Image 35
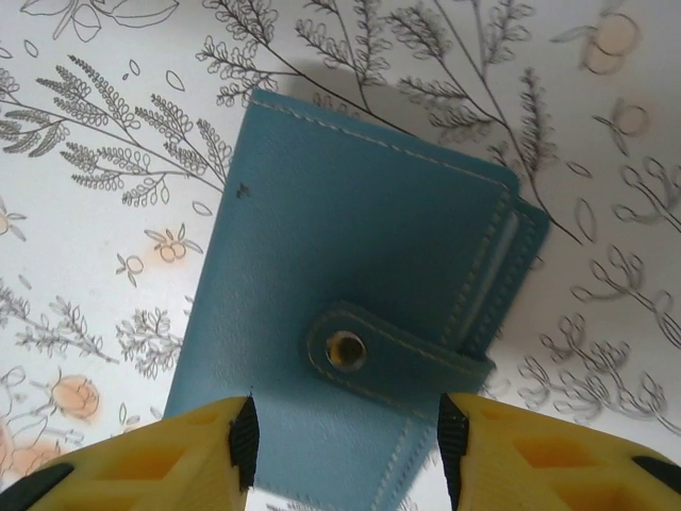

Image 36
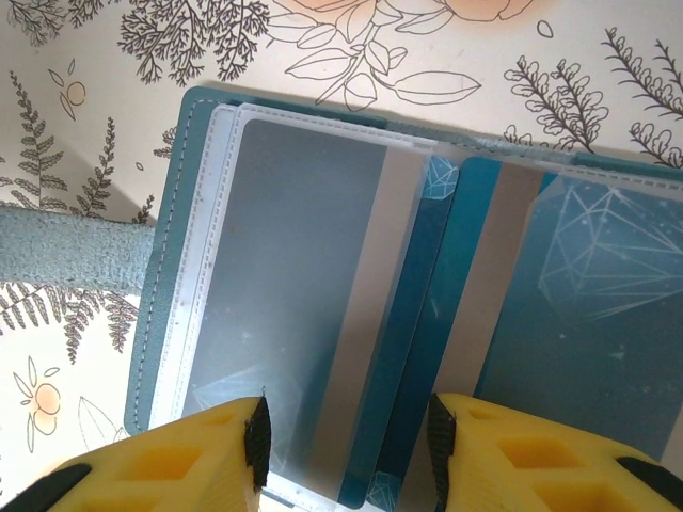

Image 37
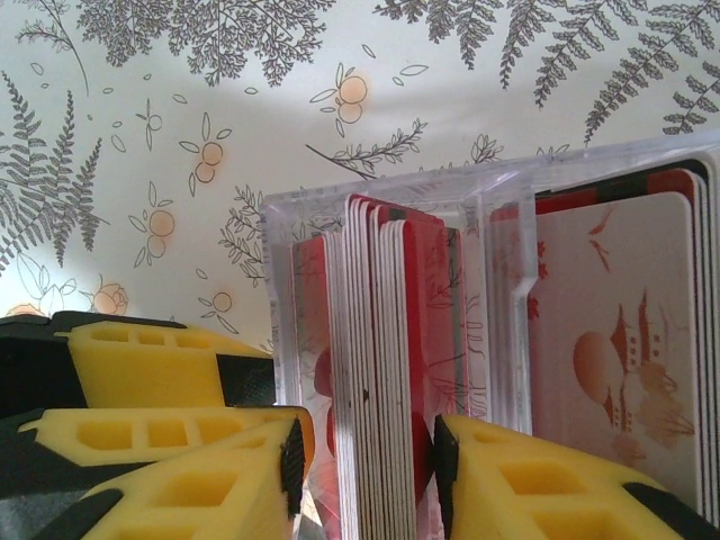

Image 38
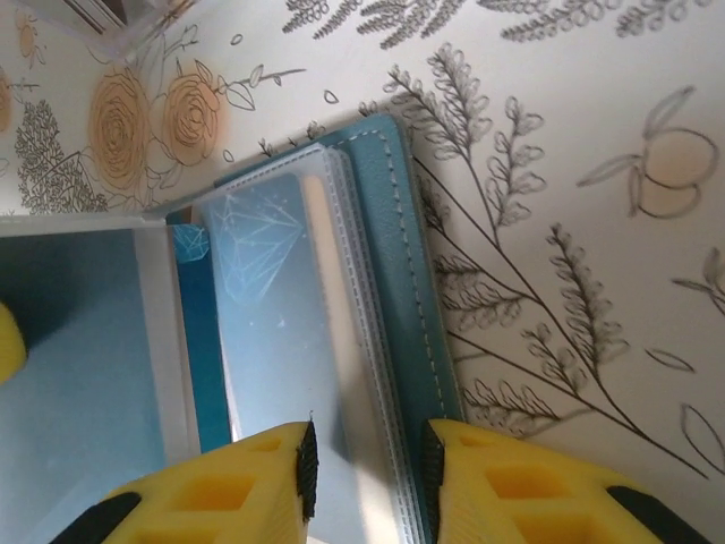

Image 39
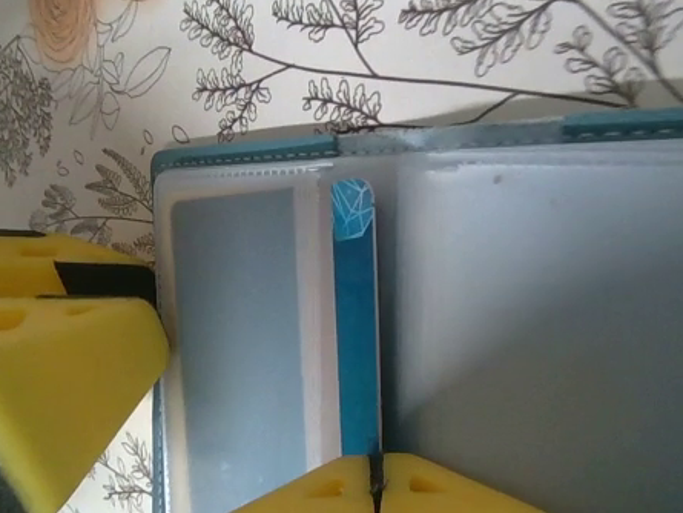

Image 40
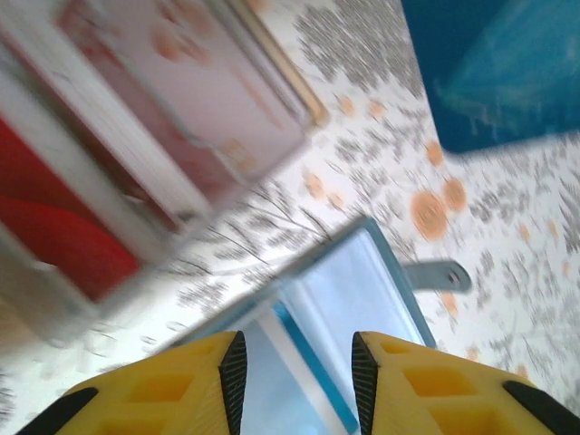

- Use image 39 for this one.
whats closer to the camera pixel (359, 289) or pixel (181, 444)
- Pixel (359, 289)
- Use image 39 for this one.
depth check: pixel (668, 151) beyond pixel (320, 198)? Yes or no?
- No
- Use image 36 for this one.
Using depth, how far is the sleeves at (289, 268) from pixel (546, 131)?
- 6.9 centimetres
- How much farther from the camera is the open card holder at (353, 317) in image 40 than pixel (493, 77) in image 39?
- 12.5 centimetres
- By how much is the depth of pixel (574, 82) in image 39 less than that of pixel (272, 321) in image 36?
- 2.2 centimetres
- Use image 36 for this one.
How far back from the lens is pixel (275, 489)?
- 11.0 centimetres
